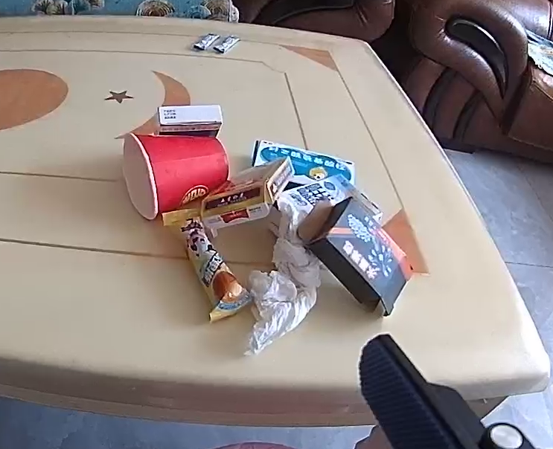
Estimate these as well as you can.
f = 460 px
Give the depth of the spot at [281, 287] relative to the camera. [mm]
Answer: 354
What's the camera's distance to the spot at [71, 286], in mm?
Answer: 344
Work out how far the spot at [164, 335] is from the camera's viewpoint. [mm]
Answer: 331
Depth estimate for the spot at [21, 335], please. [mm]
Answer: 298
In three-dimensional space, how far apart are the spot at [502, 141] and the spot at [71, 286], in mm?
Answer: 1671
Estimate depth: the spot at [502, 141]. [mm]
Answer: 1593
what depth is the spot at [330, 228] at
[mm]
Answer: 356
How far is the spot at [281, 287] from the spot at [330, 228], in mm?
Answer: 59
